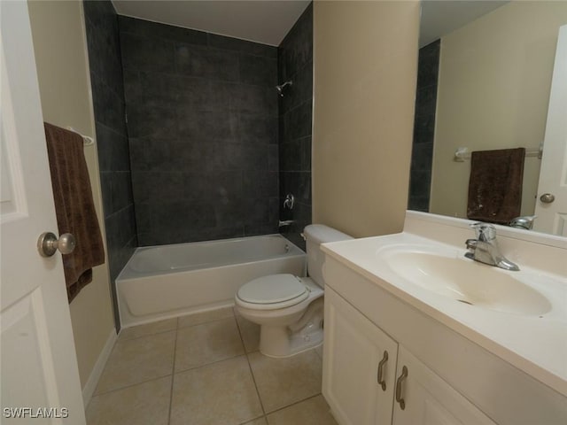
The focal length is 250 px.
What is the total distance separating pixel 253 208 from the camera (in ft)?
9.01

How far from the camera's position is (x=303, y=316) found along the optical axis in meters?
1.59

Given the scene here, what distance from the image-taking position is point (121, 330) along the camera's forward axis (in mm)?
1771

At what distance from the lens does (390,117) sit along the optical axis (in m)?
1.24

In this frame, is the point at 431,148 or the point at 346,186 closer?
the point at 431,148

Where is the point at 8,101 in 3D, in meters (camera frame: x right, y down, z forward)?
(-0.56, -0.23, 0.50)

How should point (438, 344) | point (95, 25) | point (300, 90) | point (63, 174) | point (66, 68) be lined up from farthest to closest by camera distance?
point (300, 90), point (95, 25), point (66, 68), point (63, 174), point (438, 344)

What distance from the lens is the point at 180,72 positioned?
2.31 meters

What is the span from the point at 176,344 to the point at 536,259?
6.09ft

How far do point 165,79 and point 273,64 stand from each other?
1087 mm

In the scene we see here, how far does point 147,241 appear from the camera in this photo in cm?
243

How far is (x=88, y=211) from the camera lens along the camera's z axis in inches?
46.0

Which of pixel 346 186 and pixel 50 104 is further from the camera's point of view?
pixel 346 186

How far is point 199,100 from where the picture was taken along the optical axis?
2.40 m

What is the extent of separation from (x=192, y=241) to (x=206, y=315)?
2.90ft

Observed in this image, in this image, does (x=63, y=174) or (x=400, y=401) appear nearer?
(x=400, y=401)

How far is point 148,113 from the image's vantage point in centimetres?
226

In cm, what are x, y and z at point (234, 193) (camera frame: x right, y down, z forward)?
(-53, -21, 265)

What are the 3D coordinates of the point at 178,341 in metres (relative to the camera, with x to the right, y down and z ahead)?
(-0.71, 0.87, 1.66)

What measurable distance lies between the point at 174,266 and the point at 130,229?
55 centimetres

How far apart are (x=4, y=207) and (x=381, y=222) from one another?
1401 mm

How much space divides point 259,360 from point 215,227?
4.89 ft

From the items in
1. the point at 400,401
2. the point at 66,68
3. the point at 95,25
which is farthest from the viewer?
the point at 95,25
